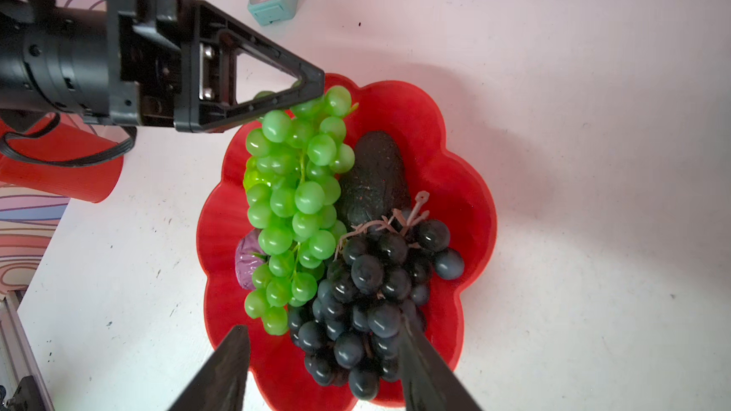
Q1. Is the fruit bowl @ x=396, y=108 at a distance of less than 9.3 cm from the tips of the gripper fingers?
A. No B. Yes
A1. A.

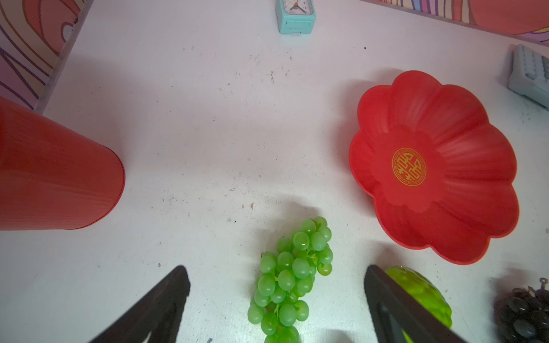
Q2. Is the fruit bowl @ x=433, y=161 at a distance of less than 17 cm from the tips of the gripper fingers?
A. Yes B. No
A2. B.

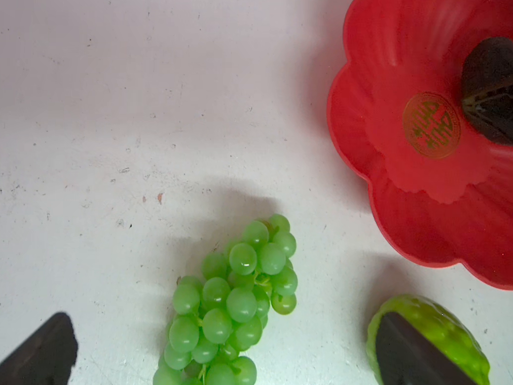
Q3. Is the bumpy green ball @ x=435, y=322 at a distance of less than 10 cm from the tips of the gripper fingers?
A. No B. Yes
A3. A.

